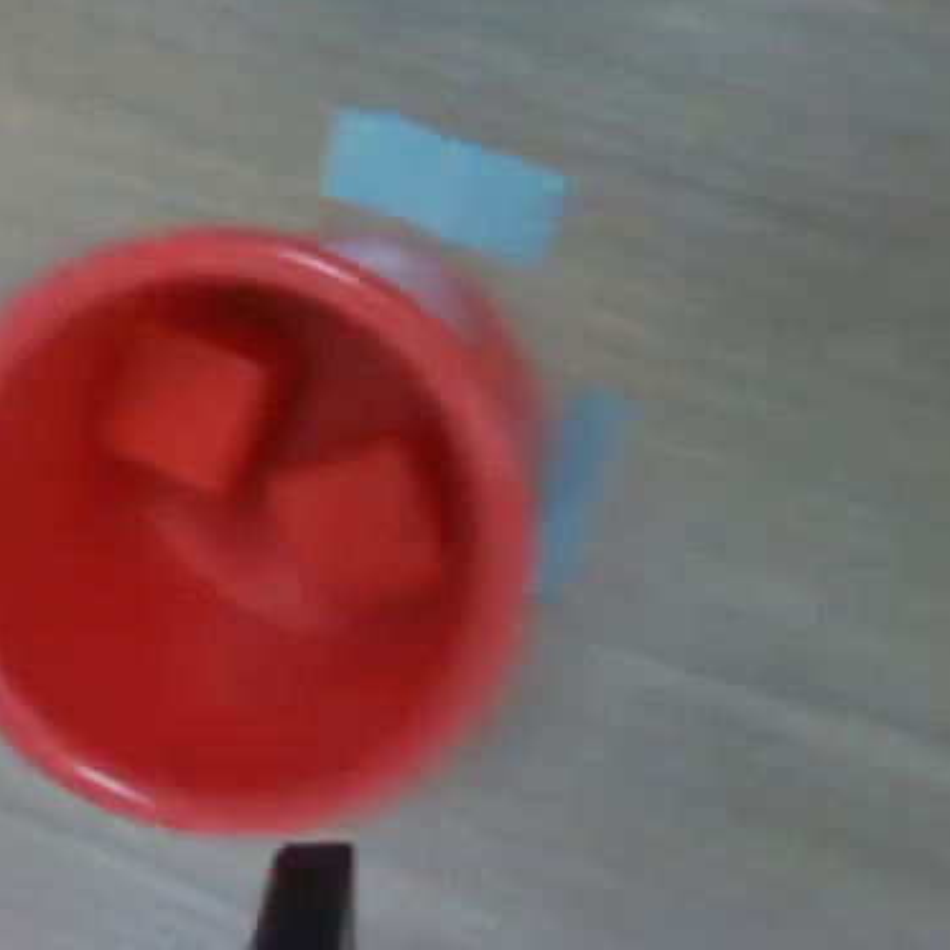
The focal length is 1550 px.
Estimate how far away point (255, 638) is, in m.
0.296
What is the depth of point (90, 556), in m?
0.280
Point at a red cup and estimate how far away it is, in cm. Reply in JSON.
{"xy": [240, 630], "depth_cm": 29.8}
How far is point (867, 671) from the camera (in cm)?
29.1
